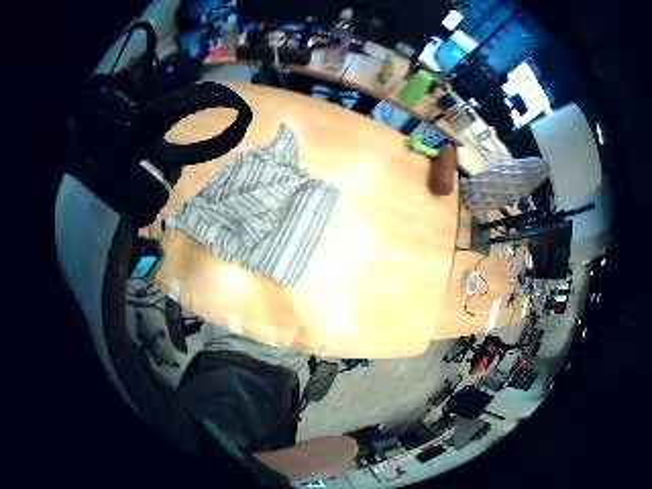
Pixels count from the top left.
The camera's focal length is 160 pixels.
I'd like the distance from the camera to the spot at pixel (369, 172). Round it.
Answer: ~0.44 m.
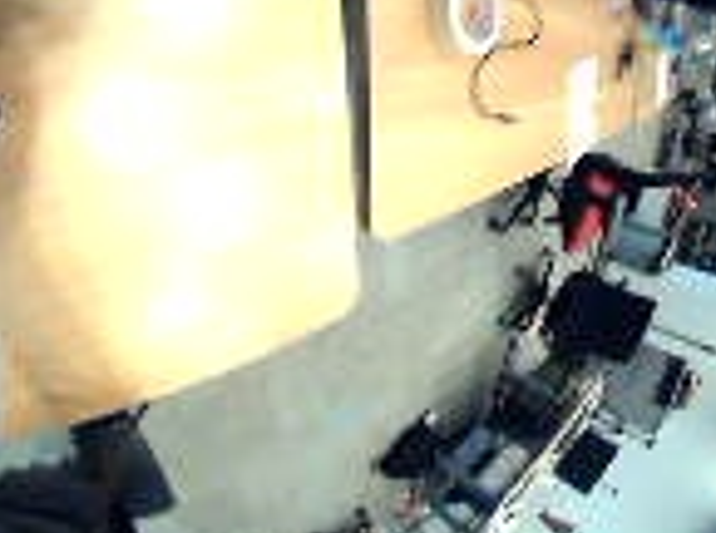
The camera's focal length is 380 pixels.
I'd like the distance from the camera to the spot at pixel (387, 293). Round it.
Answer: ~1.84 m.
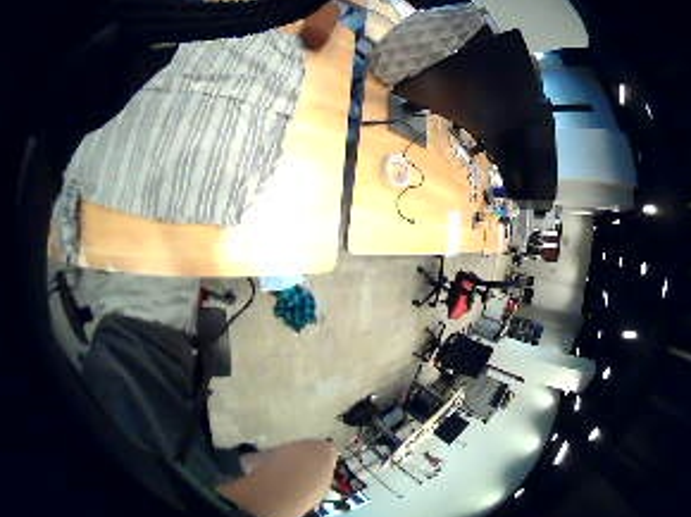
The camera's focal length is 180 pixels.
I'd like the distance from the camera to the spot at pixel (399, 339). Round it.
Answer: ~2.12 m.
